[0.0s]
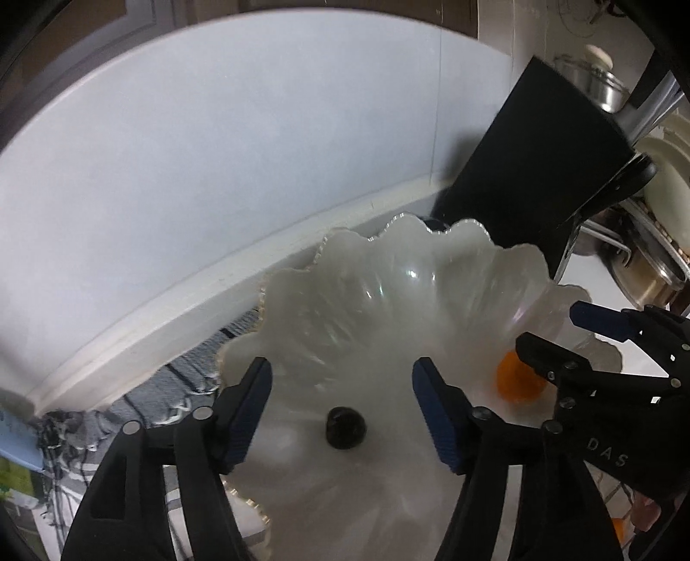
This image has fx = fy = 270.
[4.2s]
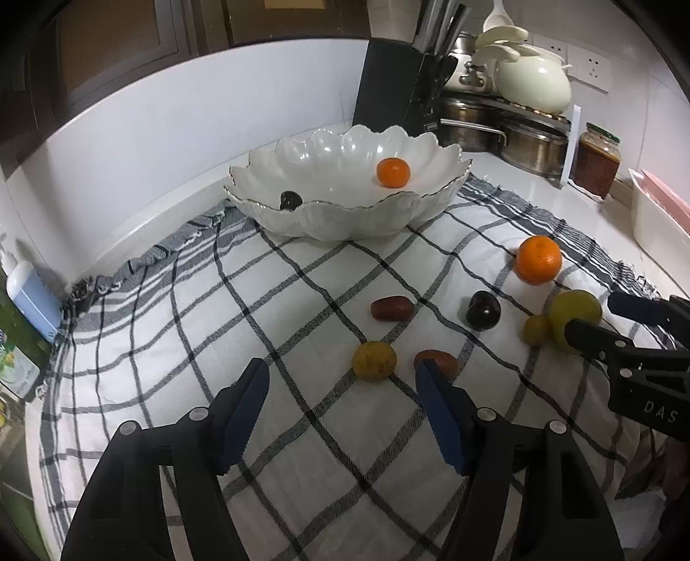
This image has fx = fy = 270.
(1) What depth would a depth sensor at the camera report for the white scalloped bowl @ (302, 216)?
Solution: Around 7.8 inches
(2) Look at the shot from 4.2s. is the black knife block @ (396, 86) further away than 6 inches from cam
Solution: Yes
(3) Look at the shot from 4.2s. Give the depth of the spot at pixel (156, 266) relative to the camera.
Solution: Around 11.2 inches
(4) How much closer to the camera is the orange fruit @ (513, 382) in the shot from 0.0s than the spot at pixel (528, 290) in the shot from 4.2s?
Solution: 1.6 inches
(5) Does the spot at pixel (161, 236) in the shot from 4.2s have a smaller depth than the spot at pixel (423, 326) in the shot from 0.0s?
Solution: No
